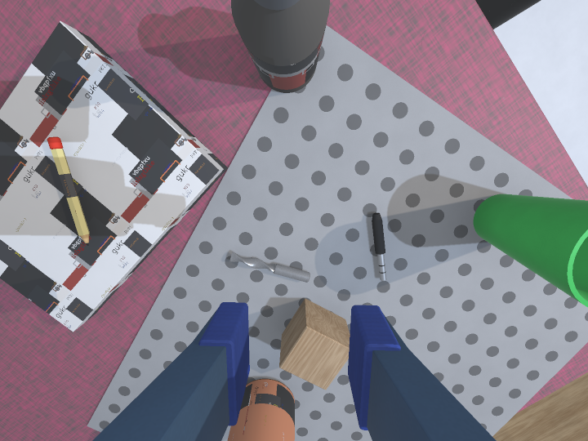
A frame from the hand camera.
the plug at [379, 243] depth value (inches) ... 10.7
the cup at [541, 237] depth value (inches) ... 7.5
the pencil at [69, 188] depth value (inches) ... 9.1
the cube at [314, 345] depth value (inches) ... 9.9
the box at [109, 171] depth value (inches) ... 9.3
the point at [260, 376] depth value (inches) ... 12.6
